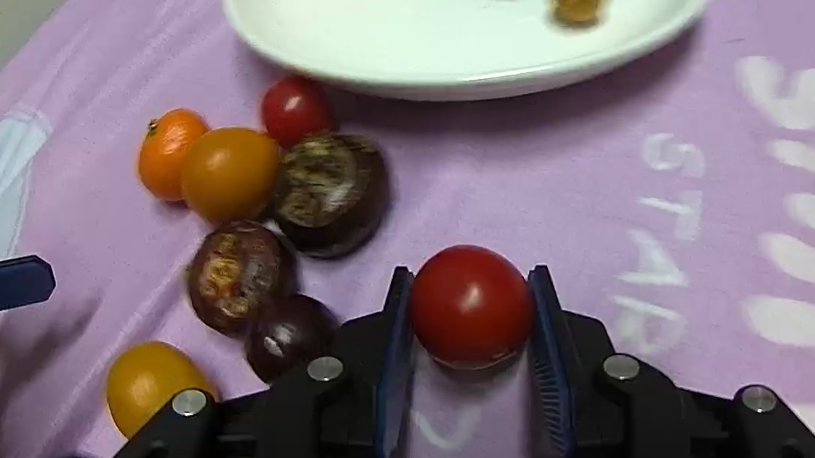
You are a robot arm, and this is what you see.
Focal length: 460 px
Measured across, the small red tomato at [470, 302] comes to 1.1 in.
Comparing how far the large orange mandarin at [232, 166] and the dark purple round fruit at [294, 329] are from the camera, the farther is the large orange mandarin.
